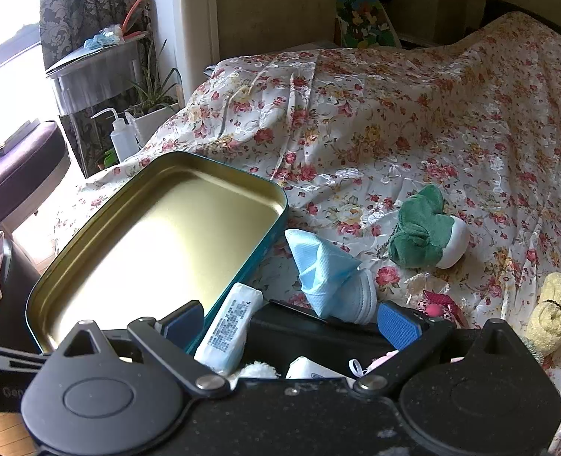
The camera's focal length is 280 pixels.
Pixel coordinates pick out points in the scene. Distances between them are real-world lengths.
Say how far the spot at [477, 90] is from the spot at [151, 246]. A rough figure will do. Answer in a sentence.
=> The distance from the spot at [477, 90] to the spot at [151, 246] is 0.68 metres.
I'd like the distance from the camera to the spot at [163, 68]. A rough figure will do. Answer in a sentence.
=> The z-distance from the camera to the spot at [163, 68] is 0.63 metres.
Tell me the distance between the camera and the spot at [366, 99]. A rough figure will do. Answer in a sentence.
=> The depth of the spot at [366, 99] is 0.35 metres.
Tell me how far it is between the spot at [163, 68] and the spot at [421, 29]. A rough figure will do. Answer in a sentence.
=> The real-world distance between the spot at [163, 68] and the spot at [421, 29] is approximately 0.97 metres.
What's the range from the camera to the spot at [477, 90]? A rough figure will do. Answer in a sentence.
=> The camera is separated from the spot at [477, 90] by 0.44 metres.
